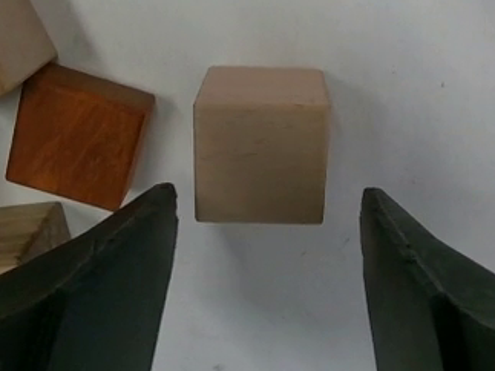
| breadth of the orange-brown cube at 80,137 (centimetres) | 3.0 |
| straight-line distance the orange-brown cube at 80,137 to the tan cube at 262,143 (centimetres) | 4.9 |
